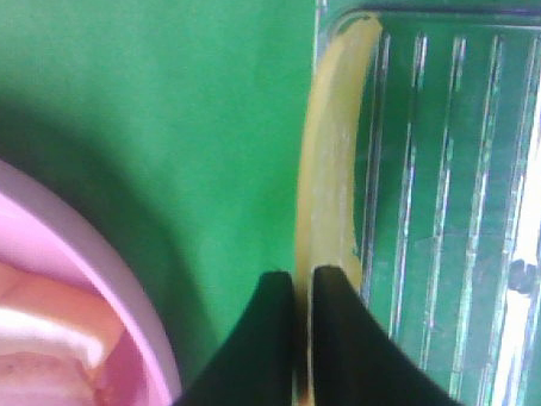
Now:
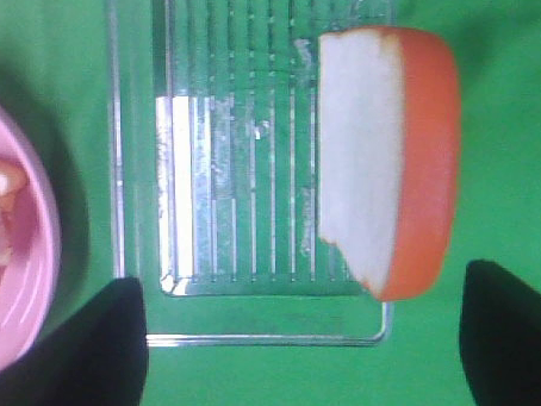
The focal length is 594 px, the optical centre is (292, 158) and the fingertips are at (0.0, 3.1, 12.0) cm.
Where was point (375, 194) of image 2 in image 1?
out of view
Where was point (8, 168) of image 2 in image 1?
[102, 319]
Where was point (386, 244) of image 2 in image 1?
out of view
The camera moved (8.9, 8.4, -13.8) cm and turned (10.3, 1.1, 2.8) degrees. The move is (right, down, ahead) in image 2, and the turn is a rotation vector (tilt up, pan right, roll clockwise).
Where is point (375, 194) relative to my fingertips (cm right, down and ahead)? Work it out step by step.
Match in image 1: out of view, so can't triangulate
Estimated depth ~ 20.8 cm
Right of the camera = (x - centre x) * depth / focal length = (375 - 292) * 20.8 / 594 = 2.9 cm
Down from the camera = (y - centre y) * depth / focal length = (194 - 158) * 20.8 / 594 = 1.3 cm
From the fingertips = (right, down, depth) - fingertips = (2.9, 1.3, 20.8) - (0.0, 3.1, 12.0) = (2.9, -1.8, 8.8) cm
Would closing now pinch that exact spot? no
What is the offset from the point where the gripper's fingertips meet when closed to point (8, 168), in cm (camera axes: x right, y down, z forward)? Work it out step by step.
Match in image 1: (102, 319)
Lens distortion: small
Without the rotation = (102, 319) rotated by (-10.3, -1.1, -2.8) degrees = (87, 453)
Parallax in y = 453 - 168 = 285 px
Pixels from centre = 453 - 158 = 295 px
Depth = (focal length * move down - pixels from centre * move ahead) / parallax = (594 * 8.4 - 295 * (-13.8)) / 285 = (4989.6 - (-4071)) / 285 = 9060.6 / 285 = 31.8 cm
Right of the camera ~ -15.0 cm
Down from the camera ~ 0.5 cm
From the fingertips = (right, down, depth) - fingertips = (-15.0, 0.5, 31.8) - (0.0, 3.1, 12.0) = (-15.0, -2.6, 19.8) cm
Would closing now pinch that exact spot? no
